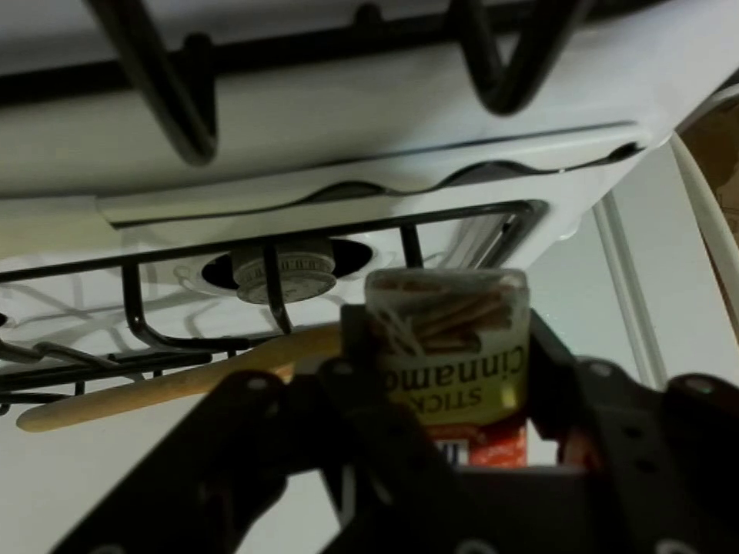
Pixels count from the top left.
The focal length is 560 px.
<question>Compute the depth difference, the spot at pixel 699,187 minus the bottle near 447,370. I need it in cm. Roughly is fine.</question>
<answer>40 centimetres</answer>
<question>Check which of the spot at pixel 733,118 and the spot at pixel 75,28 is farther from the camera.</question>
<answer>the spot at pixel 733,118</answer>
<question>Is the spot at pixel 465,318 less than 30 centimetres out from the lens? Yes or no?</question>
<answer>yes</answer>
